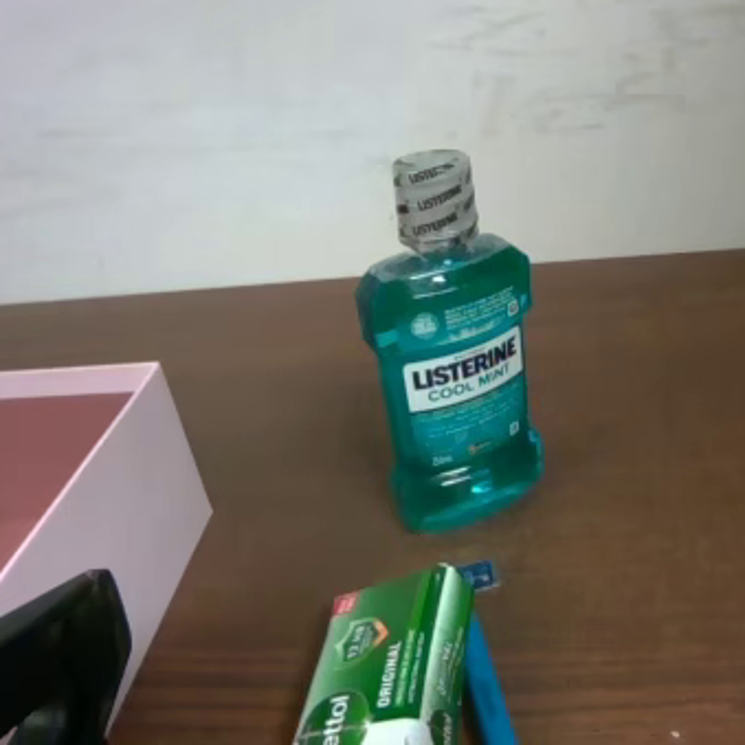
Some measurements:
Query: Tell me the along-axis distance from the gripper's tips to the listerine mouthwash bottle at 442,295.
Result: Around 20.0 centimeters forward.
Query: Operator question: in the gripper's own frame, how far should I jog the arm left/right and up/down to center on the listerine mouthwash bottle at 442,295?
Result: Move the gripper 1.2 centimeters left and 3.0 centimeters down.
